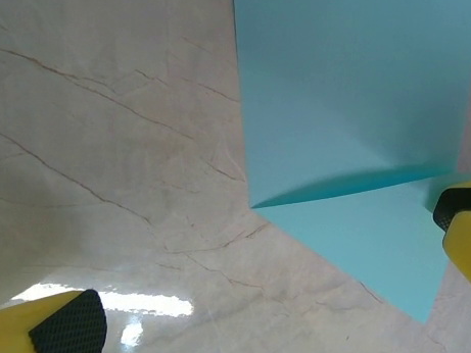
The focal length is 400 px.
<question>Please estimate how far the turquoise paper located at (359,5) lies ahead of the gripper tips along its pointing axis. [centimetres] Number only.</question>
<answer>8.1</answer>
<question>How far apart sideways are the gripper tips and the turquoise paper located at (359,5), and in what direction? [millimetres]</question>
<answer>right: 24</answer>
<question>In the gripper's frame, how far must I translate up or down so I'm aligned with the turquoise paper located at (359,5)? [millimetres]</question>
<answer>up: 59</answer>
